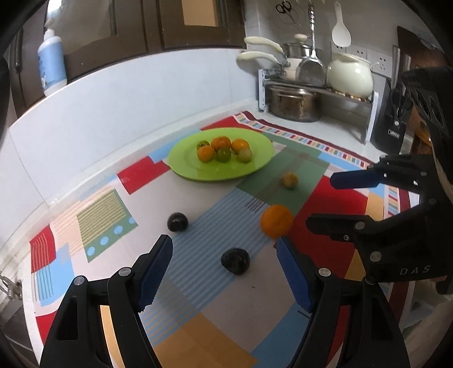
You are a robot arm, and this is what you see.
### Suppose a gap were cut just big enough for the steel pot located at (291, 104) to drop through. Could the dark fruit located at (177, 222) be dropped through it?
Yes.

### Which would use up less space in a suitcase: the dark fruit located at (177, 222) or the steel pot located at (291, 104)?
The dark fruit.

